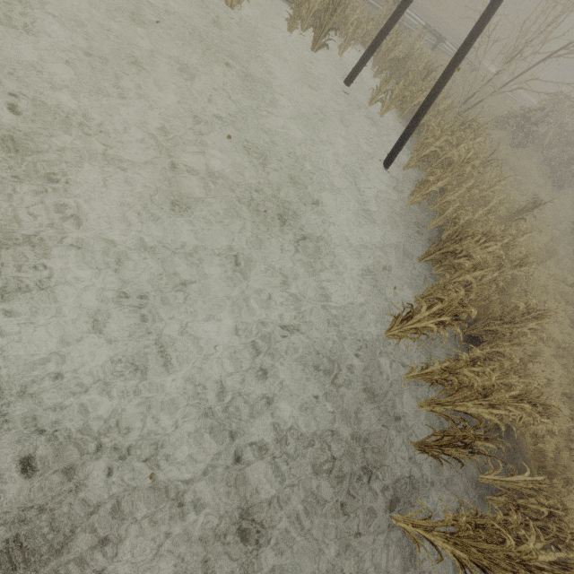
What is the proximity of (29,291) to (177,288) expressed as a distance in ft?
6.05

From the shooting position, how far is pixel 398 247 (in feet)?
26.5

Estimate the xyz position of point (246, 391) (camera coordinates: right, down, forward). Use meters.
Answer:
(-0.64, 1.65, 4.54)

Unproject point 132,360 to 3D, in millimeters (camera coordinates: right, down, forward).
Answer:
(-2153, 1017, 3994)

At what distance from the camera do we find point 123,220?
15.6ft

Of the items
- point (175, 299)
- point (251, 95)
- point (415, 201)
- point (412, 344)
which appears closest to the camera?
point (175, 299)

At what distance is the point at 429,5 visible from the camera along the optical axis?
23.7 meters

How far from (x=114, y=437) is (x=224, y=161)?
18.0 ft

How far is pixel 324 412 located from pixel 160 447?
2.62 m

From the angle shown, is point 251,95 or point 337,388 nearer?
point 337,388

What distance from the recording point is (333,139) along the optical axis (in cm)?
886

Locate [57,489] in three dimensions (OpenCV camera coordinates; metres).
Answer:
(-2.53, 2.23, 3.17)

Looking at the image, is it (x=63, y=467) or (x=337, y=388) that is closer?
(x=63, y=467)

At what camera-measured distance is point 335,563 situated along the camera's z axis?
4.14 metres

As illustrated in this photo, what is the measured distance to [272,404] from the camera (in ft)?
15.2

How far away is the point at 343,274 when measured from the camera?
21.7 feet

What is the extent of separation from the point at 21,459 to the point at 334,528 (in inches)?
164

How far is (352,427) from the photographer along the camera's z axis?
514cm

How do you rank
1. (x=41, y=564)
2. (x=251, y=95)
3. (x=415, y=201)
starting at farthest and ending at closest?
(x=415, y=201) > (x=251, y=95) > (x=41, y=564)

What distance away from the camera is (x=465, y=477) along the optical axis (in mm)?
5879

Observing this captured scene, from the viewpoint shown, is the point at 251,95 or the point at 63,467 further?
the point at 251,95

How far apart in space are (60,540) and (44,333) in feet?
7.52

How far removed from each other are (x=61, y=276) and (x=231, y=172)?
152 inches
